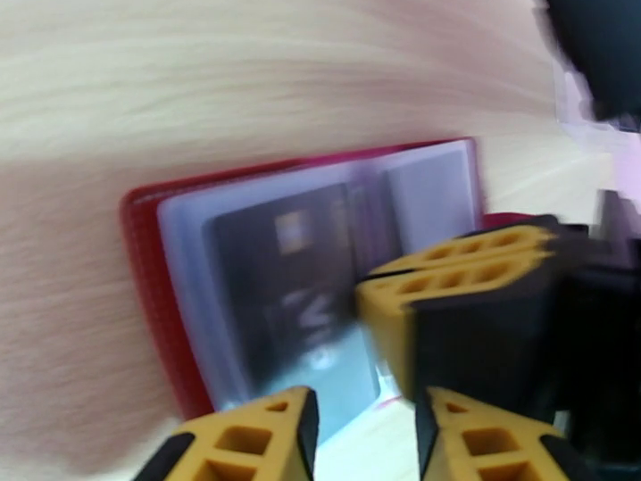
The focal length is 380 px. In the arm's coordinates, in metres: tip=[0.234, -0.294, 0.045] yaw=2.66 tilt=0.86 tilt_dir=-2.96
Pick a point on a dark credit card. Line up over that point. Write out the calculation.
Dark credit card: at (277, 295)
Spot straight below the gripper: (309, 371)
Error right in the image ≈ -0.010 m
Error up in the image ≈ 0.025 m
Image right, in the arm's axes = (cos(yaw), sin(yaw)) = (cos(2.66), sin(2.66)) = (-0.886, 0.463)
Image up, in the arm's axes = (-sin(yaw), cos(yaw)) = (-0.463, -0.886)
Move = error right · image right + error up · image up = -0.010 · (-0.886, 0.463) + 0.025 · (-0.463, -0.886) = (-0.003, -0.027) m
Target = tip + move = (0.234, -0.294) + (-0.003, -0.027) = (0.231, -0.321) m
Length of the move = √((-0.003)² + (-0.027)²) = 0.027 m
Lined up before the move (within 0.02 m)? 0.027 ≥ 0.02, so no
